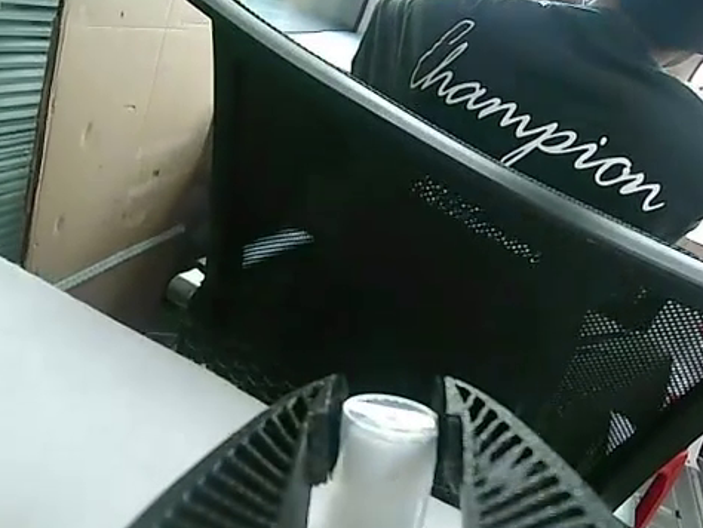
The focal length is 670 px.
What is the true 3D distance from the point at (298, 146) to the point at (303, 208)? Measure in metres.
Roughly 0.052 m in a straight line.
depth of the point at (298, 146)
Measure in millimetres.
I'd say 483 mm.
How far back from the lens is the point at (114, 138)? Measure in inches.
The point at (114, 138) sits about 47.8 in away.
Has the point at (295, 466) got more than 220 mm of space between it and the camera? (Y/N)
N
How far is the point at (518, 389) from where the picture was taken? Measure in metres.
Somewhere near 0.513 m.
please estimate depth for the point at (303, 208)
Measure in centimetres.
About 51.4 cm.
